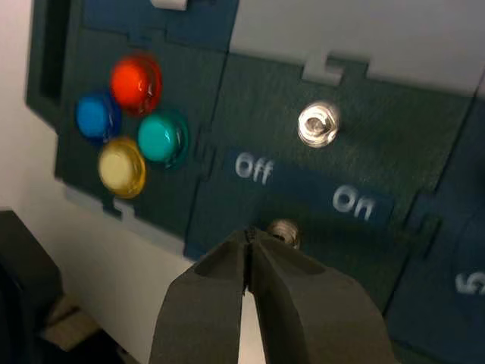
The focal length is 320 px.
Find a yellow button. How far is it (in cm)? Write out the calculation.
Pixel: (122, 164)
Endpoints: (117, 138), (126, 198)
Apparent span = sqrt((126 - 117)^2 + (198 - 138)^2) = 61 px
Actual span ≈ 3.4 cm
Depth = focal length * actual span / apparent span = 320 * 3.4 / 61 = 17.8 cm
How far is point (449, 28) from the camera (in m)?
0.112
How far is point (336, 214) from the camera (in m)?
0.134
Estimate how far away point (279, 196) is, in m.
0.144
